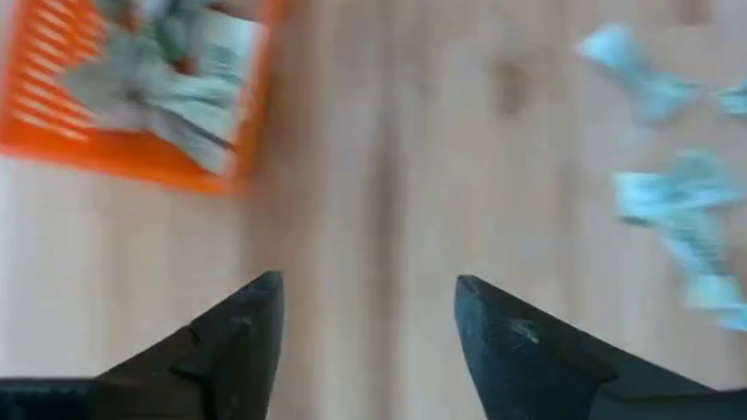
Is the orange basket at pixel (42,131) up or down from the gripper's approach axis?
Up.

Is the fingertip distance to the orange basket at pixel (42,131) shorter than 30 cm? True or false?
True.

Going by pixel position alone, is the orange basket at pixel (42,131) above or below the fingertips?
Above.

